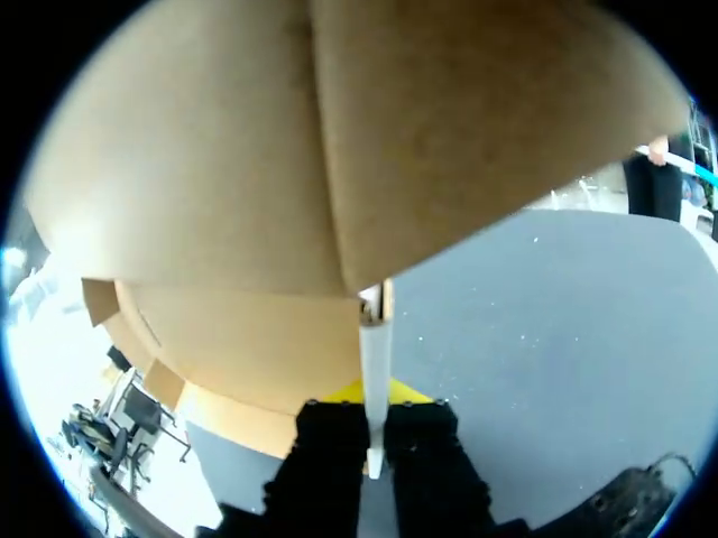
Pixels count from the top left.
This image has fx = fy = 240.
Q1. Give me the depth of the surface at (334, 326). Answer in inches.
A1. 3.8 in

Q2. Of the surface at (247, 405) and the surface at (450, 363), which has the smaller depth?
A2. the surface at (247, 405)

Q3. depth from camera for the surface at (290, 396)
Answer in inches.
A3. 5.2 in

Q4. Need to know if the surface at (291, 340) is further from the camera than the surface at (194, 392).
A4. no

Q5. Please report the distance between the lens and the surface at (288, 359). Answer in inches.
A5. 4.4 in

